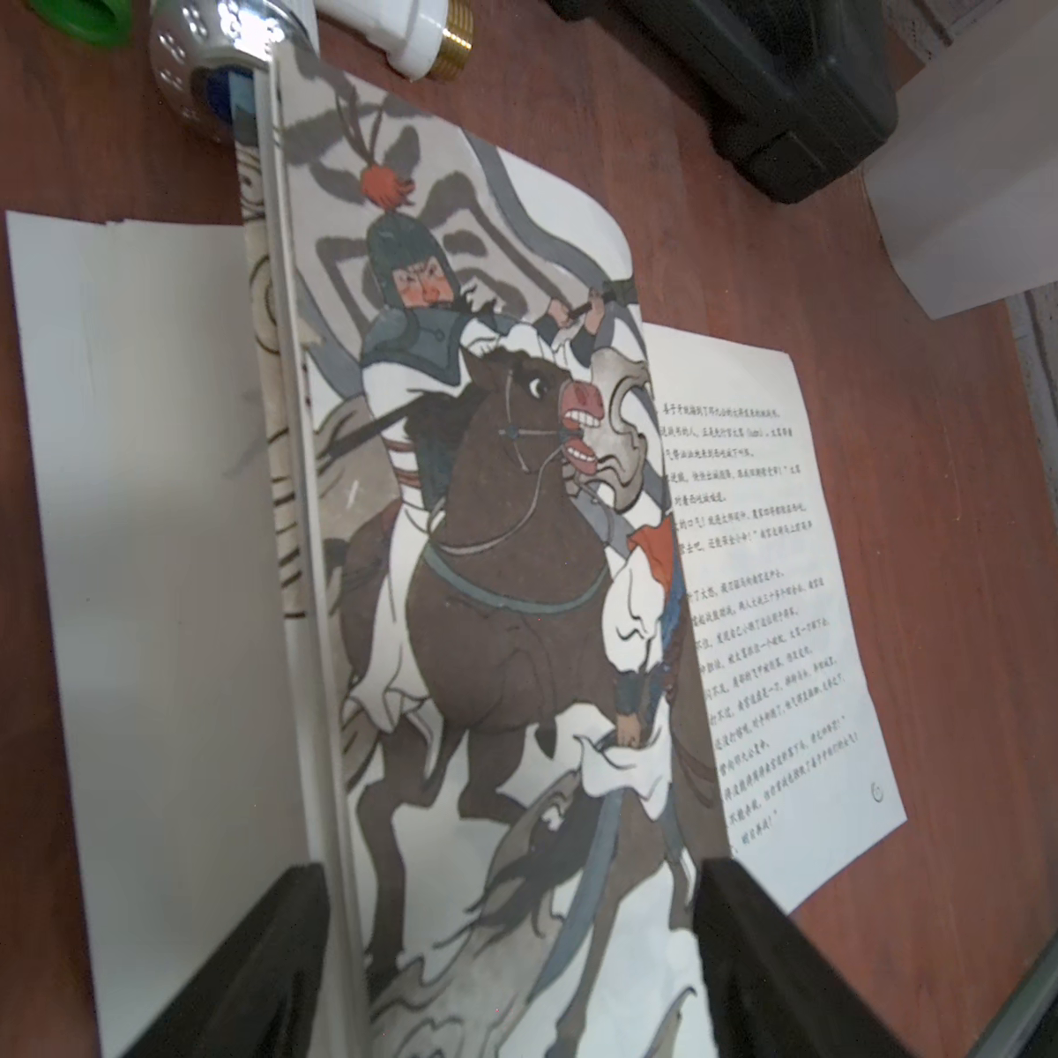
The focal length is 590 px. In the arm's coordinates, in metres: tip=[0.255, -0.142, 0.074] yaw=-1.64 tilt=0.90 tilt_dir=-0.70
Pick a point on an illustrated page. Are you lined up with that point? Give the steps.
Illustrated page: pixel (490, 567)
Going straight down, the gripper lands at: (440, 835)
Error right in the picture ≈ 0.013 m
Error up in the picture ≈ 0.051 m
Picture right, in the arm's axes = (cos(yaw), sin(yaw)) = (cos(-1.64), sin(-1.64)) = (-0.069, -0.998)
Picture up, in the arm's axes = (-sin(yaw), cos(yaw)) = (0.998, -0.069)
Move = error right × picture right + error up × picture up = 0.013 × (-0.069, -0.998) + 0.051 × (0.998, -0.069) = (0.050, -0.016) m
Goal = tip + move = (0.255, -0.142) + (0.050, -0.016) = (0.305, -0.158) m
Distance to move = √(0.050² + (-0.016)²) = 0.052 m
Lined up (within 0.02 m)? 0.052 ≥ 0.02, so no
